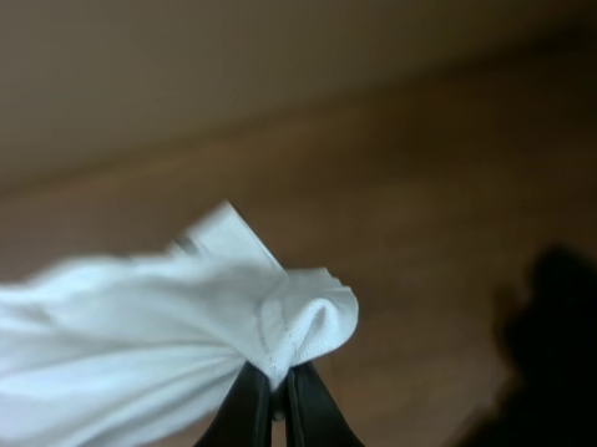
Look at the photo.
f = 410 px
Would you say the point at x=507, y=243 or the point at x=242, y=404 is farther from the camera?
the point at x=507, y=243

Looking at this photo, would you say the point at x=453, y=16 is nearer to the camera than the point at x=396, y=74? True or false?
true

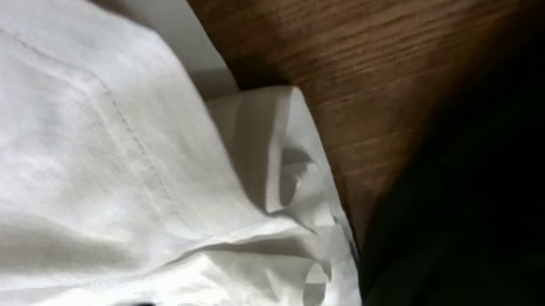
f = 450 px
Would you say the point at x=117, y=253 or the point at x=159, y=4 is farther from the camera?
the point at x=117, y=253

Looking at this photo, would you say the point at x=446, y=256 is nearer to the camera than the point at x=170, y=262? True or false?
true

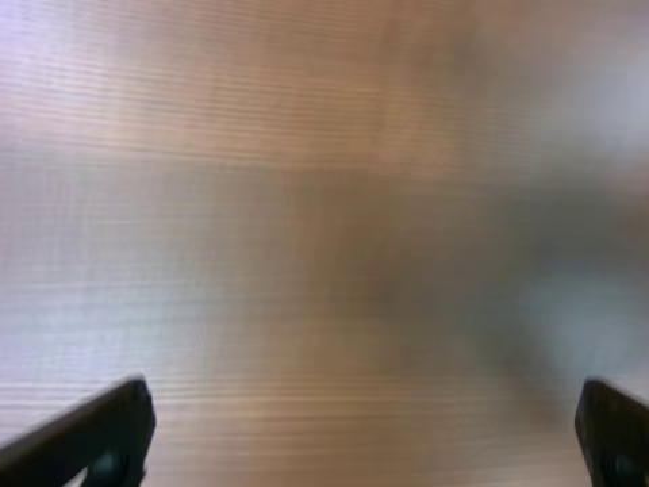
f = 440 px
Would you say the point at x=319, y=467 or the point at x=645, y=234 is farther from the camera?
the point at x=319, y=467

Looking at this photo, would you say the point at x=534, y=345 is nearer to the camera than the point at x=165, y=313? True or false?
false

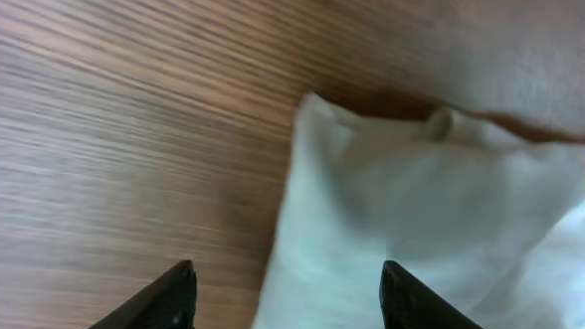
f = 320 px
Would you say the point at x=385, y=311 or the point at x=320, y=143 is farther from the camera?
the point at x=320, y=143

Looking at this photo, would you say the point at x=302, y=51 is nearer to the camera than the point at x=201, y=244? True or false?
true

